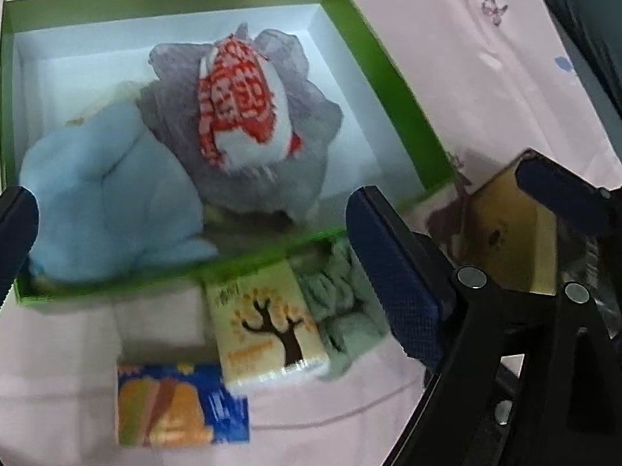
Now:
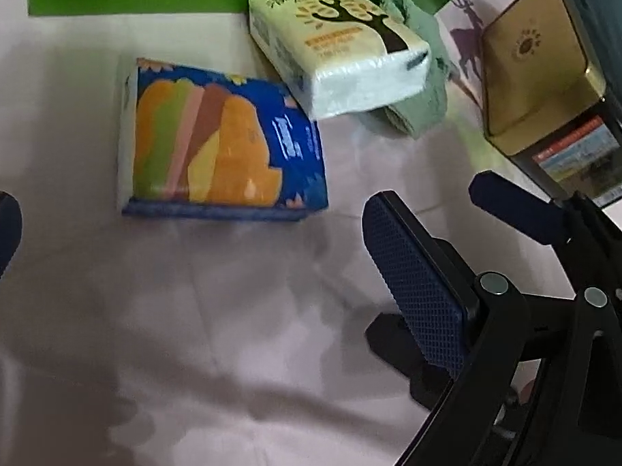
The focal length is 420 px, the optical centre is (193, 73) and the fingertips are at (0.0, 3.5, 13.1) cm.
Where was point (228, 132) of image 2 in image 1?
[176, 410]
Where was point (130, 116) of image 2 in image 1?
[115, 398]
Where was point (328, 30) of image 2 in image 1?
[247, 344]
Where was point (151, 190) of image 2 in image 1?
[128, 442]
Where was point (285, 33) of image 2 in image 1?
[220, 338]
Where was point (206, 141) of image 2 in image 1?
[160, 418]
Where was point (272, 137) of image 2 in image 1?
[207, 408]
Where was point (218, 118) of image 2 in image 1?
[169, 403]
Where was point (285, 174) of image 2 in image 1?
[215, 429]
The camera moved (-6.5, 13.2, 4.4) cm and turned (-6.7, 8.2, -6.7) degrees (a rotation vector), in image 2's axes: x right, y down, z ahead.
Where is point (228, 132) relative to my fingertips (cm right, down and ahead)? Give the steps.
In image 1: (176, 410)
Lens distortion: too large to triangulate
Estimated depth ≈ 13.8 cm
Right of the camera = (x - centre x) * depth / focal length = (228 - 193) * 13.8 / 420 = 1.1 cm
Down from the camera = (y - centre y) * depth / focal length = (132 - 73) * 13.8 / 420 = 1.9 cm
Offset = (right, down, depth) - fingertips = (1.1, 1.9, 13.8) - (0.0, 3.5, 13.1) = (1.1, -1.6, 0.7) cm
Between the fingers? maybe
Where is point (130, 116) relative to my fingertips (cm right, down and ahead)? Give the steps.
In image 1: (115, 398)
Lens distortion: too large to triangulate
Estimated depth ≈ 13.9 cm
Right of the camera = (x - centre x) * depth / focal length = (130 - 193) * 13.9 / 420 = -2.1 cm
Down from the camera = (y - centre y) * depth / focal length = (116 - 73) * 13.9 / 420 = 1.4 cm
Offset = (right, down, depth) - fingertips = (-2.1, 1.4, 13.9) - (0.0, 3.5, 13.1) = (-2.1, -2.1, 0.8) cm
Between the fingers? maybe
